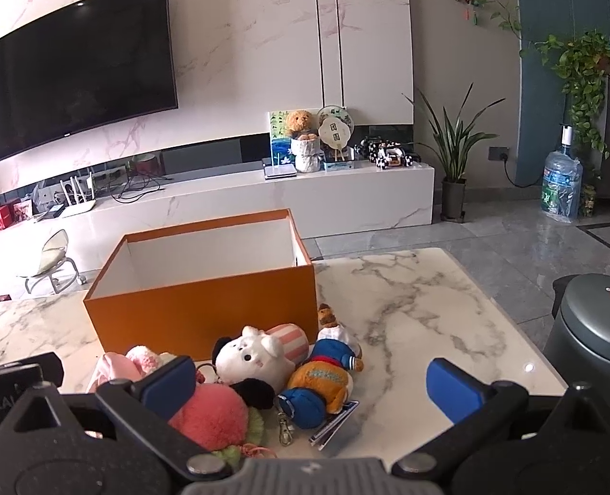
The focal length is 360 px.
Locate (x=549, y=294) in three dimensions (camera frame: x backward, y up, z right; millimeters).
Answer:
(-1188, -169, 975)

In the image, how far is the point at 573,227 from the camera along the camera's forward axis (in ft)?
5.64

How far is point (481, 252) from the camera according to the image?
4.972 feet

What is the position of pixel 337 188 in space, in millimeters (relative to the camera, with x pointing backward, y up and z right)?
(-1669, 276, 149)

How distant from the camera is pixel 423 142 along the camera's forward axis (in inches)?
75.31

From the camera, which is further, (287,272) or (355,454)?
(287,272)

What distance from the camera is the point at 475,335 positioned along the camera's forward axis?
45.1 centimetres

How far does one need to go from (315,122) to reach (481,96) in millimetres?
1040

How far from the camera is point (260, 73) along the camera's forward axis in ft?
5.35

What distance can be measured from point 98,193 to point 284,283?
1.71 m

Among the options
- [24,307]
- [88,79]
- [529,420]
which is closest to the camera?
[529,420]

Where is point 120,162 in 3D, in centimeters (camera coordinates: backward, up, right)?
(-170.6, 46.6, -98.0)

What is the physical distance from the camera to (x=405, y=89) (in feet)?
5.76

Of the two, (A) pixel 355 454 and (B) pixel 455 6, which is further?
(B) pixel 455 6

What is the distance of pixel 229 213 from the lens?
1643 mm

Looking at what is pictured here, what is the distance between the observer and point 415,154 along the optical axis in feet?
6.04

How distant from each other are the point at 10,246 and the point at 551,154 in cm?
321.8

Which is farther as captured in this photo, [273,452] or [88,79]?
[88,79]

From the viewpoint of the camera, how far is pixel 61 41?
124.8 centimetres

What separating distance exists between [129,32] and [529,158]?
8.052ft

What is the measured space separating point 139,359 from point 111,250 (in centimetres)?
153.7

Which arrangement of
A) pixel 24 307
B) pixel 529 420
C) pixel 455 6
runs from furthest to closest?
pixel 455 6 → pixel 24 307 → pixel 529 420

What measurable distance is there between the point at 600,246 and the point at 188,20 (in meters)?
2.46
